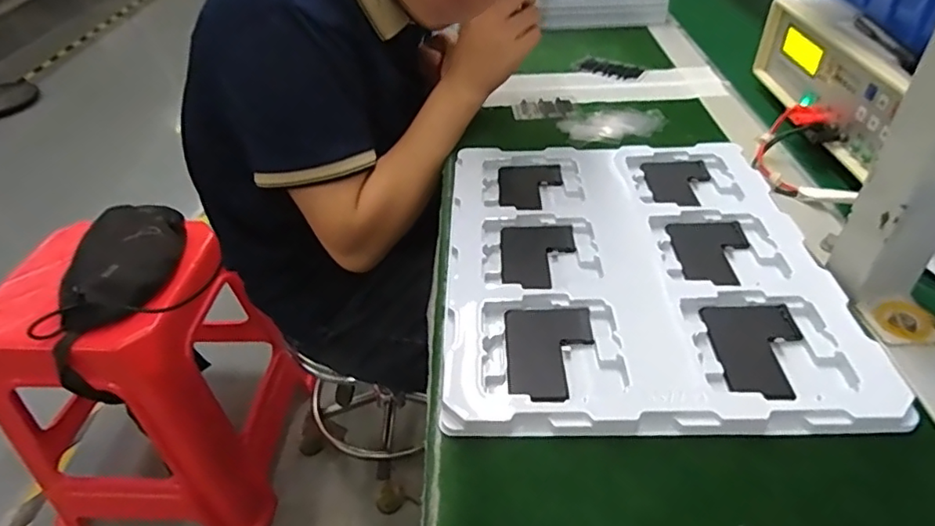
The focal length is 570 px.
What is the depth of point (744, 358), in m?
0.374
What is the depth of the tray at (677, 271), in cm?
45.6
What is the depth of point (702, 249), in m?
0.452
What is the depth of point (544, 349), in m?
0.380
